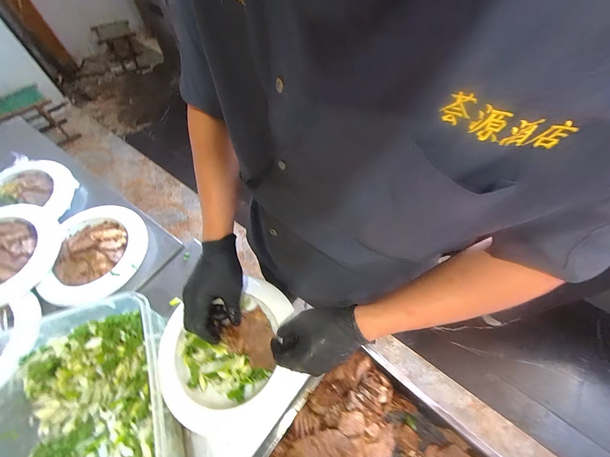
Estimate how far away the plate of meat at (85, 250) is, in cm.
55.8
